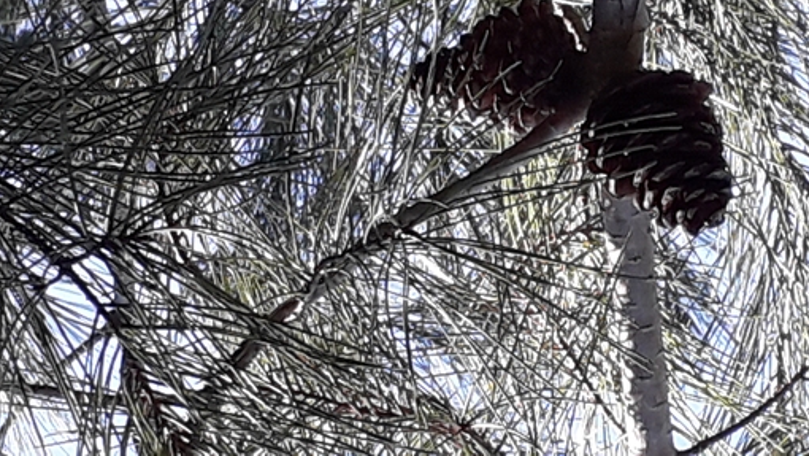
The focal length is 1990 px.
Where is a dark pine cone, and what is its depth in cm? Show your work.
Position in the image: (503, 64)
Endpoints: (424, 96), (576, 35)
Apparent size = √((576 − 424)² + (96 − 35)²) = 164 px
Real size ≈ 8.0 cm
Distance from the camera = focal length × real size / apparent size = 1990 × 8.0 / 164 = 97.1 cm
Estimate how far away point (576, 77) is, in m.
0.962
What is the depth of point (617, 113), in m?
0.931
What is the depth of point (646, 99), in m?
0.929
